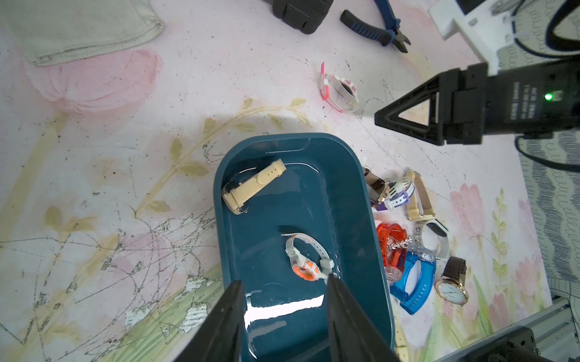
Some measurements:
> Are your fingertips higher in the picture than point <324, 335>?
Yes.
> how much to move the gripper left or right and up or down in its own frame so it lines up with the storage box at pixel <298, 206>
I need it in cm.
It's 1.7cm to the right and 6.4cm down.
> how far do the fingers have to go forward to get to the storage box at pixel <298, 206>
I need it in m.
0.156m ahead.
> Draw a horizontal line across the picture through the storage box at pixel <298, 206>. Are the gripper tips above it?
No.
